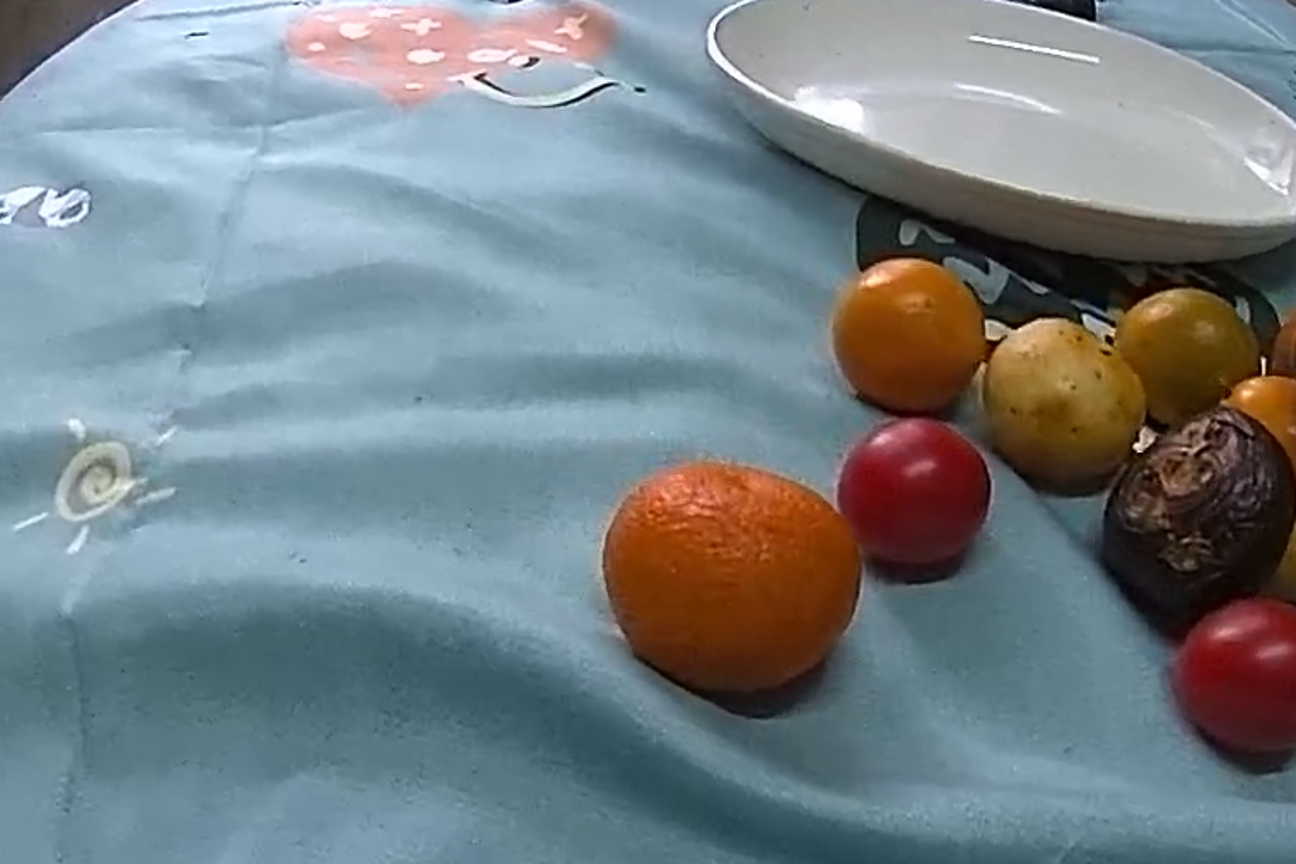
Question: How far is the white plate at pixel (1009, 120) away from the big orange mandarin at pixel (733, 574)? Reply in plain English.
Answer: 32.7 centimetres

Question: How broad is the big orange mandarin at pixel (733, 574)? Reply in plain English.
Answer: Around 4.3 centimetres, I'd say.

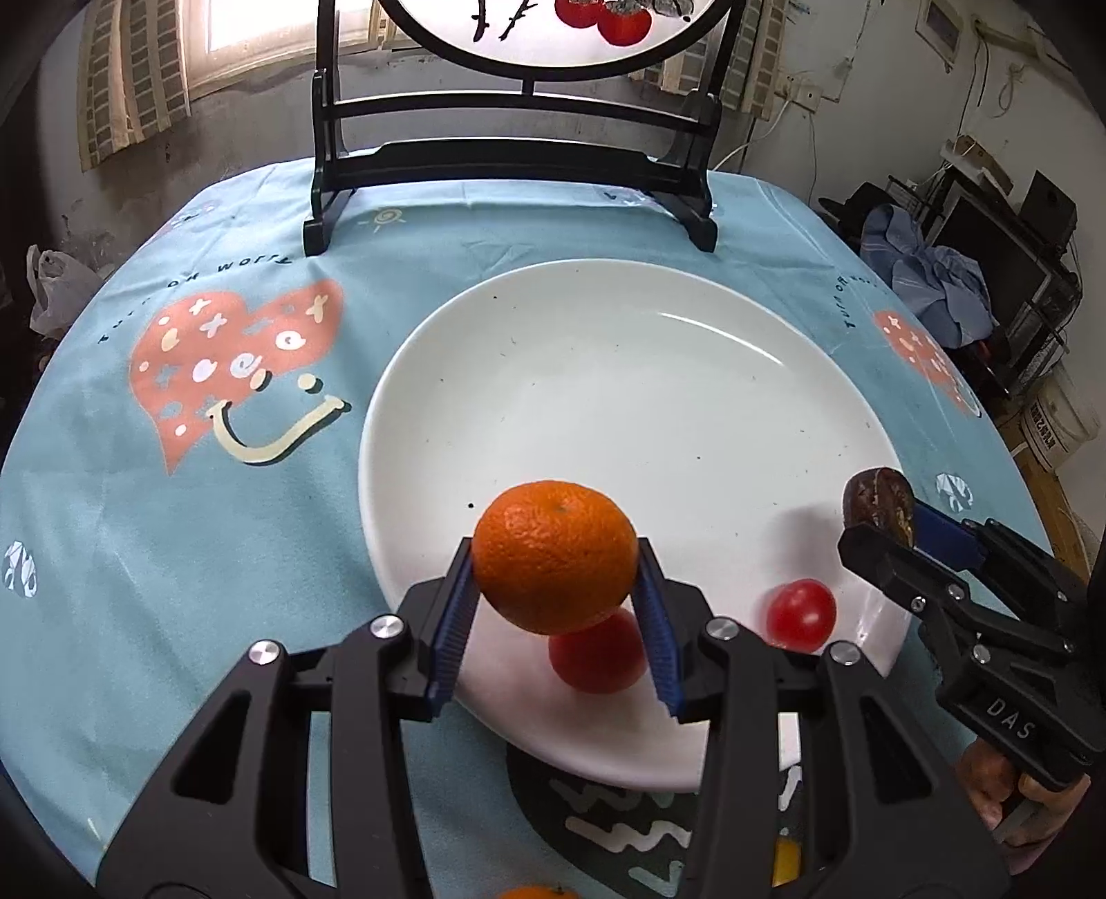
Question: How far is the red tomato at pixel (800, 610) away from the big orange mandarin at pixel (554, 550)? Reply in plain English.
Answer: 10.3 centimetres

